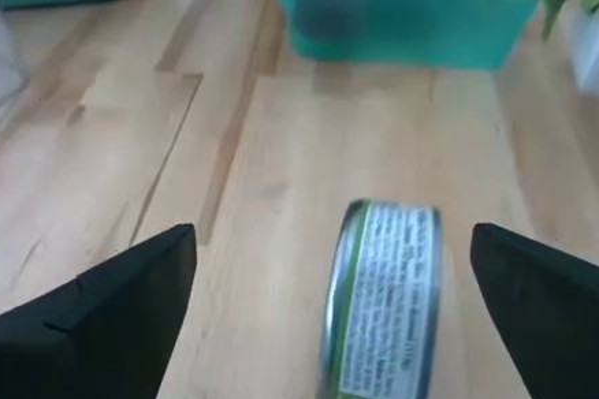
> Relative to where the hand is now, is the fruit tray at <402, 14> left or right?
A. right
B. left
A
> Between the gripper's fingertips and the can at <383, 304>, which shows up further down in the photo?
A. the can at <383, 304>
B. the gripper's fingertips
A
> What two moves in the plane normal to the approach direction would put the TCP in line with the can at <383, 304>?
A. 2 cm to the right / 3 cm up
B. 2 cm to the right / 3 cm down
B
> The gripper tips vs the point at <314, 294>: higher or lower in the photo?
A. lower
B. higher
B
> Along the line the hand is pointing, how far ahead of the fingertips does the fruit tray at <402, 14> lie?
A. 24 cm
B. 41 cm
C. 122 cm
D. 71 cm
A
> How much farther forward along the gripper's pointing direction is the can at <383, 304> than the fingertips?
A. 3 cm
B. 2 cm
B
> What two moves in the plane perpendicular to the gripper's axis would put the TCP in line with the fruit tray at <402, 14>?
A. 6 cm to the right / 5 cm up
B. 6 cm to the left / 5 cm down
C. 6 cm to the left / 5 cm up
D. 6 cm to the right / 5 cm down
A
